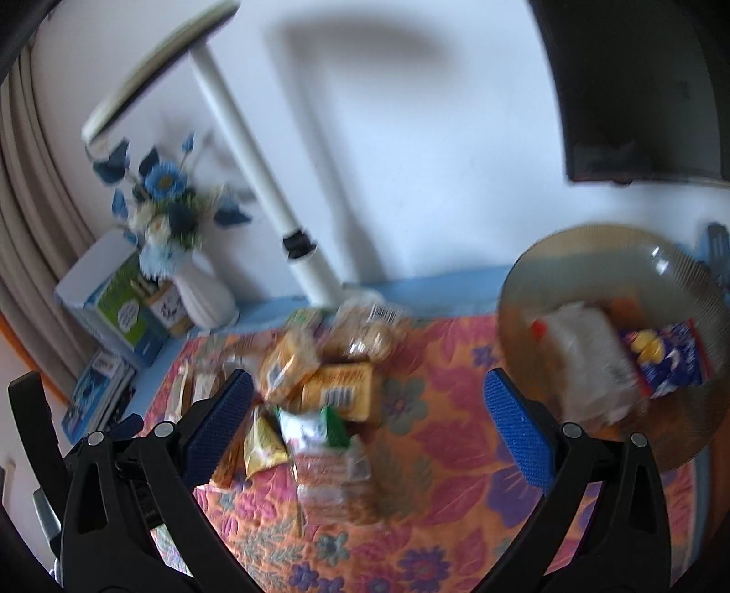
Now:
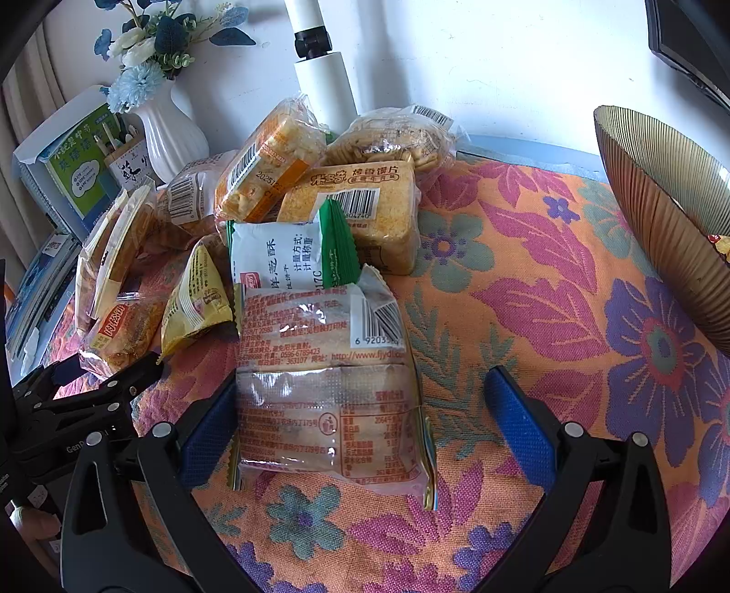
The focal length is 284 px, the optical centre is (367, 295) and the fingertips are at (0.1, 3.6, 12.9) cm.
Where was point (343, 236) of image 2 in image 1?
[337, 422]
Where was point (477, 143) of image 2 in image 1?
[434, 295]
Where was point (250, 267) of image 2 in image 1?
[293, 435]
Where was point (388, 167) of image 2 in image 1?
[358, 370]
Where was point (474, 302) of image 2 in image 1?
[412, 440]
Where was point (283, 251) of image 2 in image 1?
[308, 430]
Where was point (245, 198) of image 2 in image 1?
[280, 391]
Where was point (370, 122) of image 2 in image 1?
[346, 325]
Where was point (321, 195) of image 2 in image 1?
[323, 391]
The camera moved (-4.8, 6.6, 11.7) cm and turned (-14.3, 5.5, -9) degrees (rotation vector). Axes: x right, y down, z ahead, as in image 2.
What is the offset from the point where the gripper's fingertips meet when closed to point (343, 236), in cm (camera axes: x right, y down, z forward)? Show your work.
Same point in image 1: (337, 422)
Lens distortion: too large to triangulate
Estimated depth ≈ 11.3 cm
Right of the camera = (x − centre x) × depth ÷ focal length = (343 − 367) × 11.3 ÷ 284 = -1.0 cm
Down from the camera = (y − centre y) × depth ÷ focal length = (236 − 295) × 11.3 ÷ 284 = -2.3 cm
Offset = (right, down, depth) − fingertips = (-1.0, -2.3, 11.3) − (0.1, 3.6, 12.9) = (-1.1, -5.9, -1.6) cm
Between the fingers? no
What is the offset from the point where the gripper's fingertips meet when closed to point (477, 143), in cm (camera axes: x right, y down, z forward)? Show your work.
Same point in image 1: (434, 295)
Lens distortion: too large to triangulate
Estimated depth ≈ 24.2 cm
Right of the camera ≈ 11.2 cm
Down from the camera ≈ -15.5 cm
Offset = (right, down, depth) − fingertips = (11.2, -15.5, 24.2) − (0.1, 3.6, 12.9) = (11.1, -19.1, 11.3) cm
Between the fingers? no
